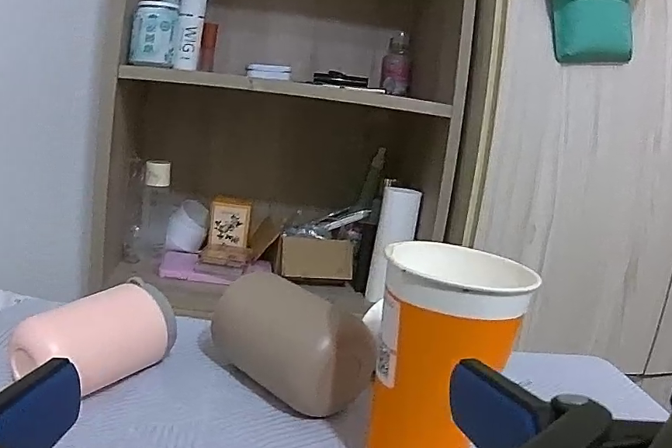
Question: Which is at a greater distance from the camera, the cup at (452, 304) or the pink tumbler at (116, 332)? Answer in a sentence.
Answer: Between the cup at (452, 304) and the pink tumbler at (116, 332), the one lying at greater depth is the pink tumbler.

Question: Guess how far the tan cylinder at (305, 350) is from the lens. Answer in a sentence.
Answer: Measured from the camera, the tan cylinder at (305, 350) is 362 millimetres away.

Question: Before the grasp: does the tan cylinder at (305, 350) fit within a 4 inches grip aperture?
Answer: yes

